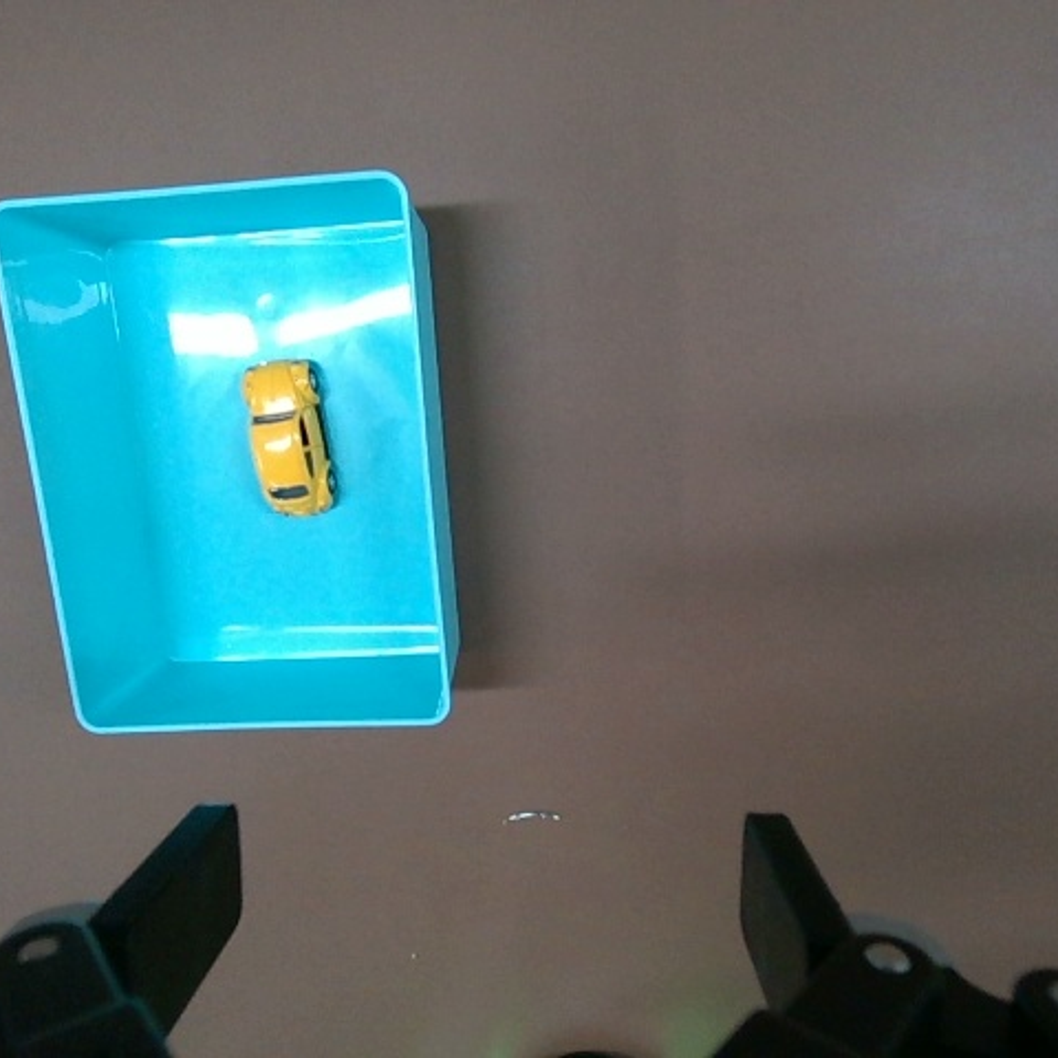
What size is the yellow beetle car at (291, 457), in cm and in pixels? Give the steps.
Actual span ≈ 10.1 cm
Opposite edges: (274, 363), (302, 515)
Span in the image = √((302 - 274)² + (515 - 363)²) = 155 px
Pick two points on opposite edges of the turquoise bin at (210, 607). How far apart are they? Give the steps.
Actual span ≈ 32.0 cm
Opposite edges: (203, 187), (246, 725)
Span in the image = √((246 - 203)² + (725 - 187)²) = 540 px
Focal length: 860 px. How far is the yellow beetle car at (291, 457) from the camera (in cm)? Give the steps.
Depth = focal length × actual span / span in the image = 860 × 10.1 / 155 = 56.0 cm
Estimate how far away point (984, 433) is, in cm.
56.6
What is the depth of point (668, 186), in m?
0.54
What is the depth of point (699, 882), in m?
0.65
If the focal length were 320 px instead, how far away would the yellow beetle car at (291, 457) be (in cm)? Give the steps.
Depth = focal length × actual span / span in the image = 320 × 10.1 / 155 = 20.9 cm
